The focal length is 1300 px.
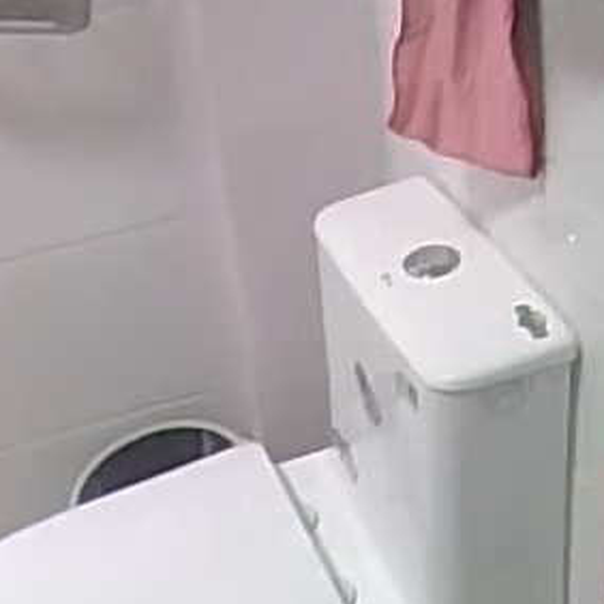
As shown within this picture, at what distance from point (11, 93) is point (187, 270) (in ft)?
1.136

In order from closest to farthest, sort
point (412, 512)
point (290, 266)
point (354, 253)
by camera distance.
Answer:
point (354, 253) < point (412, 512) < point (290, 266)

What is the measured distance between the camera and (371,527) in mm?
1549

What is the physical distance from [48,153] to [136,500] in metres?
0.434

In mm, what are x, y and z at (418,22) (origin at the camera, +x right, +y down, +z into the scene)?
(103, -245, 1186)

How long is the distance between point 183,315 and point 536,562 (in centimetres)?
58.0

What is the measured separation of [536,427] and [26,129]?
0.686 metres

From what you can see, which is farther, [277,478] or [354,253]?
[277,478]

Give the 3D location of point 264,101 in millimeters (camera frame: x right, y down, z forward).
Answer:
(-44, -233, 1563)

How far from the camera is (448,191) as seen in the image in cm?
127.5

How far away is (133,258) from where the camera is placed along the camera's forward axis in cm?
170.8

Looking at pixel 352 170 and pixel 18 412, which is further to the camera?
pixel 18 412

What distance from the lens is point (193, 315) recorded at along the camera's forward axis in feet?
5.673

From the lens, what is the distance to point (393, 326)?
1.281 m

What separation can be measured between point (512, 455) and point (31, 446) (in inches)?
29.20

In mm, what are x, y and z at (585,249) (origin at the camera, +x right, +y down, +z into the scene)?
(269, -49, 1252)

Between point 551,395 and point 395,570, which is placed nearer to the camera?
point 551,395

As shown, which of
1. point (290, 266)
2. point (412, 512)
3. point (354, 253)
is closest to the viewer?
point (354, 253)

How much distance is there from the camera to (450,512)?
58.86 inches

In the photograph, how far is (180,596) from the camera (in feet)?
4.824

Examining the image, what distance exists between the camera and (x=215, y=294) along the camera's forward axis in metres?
1.714

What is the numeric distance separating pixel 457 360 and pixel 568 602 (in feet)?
1.154

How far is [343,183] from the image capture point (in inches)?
60.84
